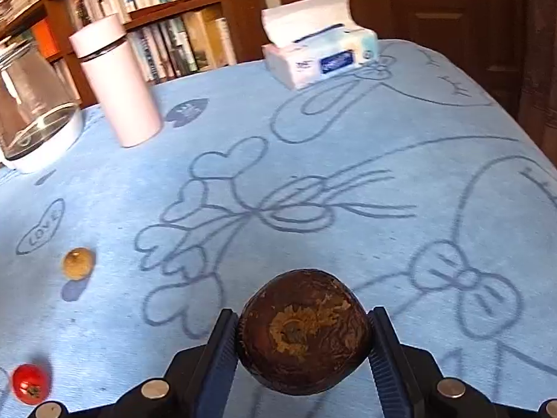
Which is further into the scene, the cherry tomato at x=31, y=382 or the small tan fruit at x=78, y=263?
small tan fruit
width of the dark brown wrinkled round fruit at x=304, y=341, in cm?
3.9
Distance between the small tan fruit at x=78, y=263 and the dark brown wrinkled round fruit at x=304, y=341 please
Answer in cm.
23.2
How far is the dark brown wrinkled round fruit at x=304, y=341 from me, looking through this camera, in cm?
10.2
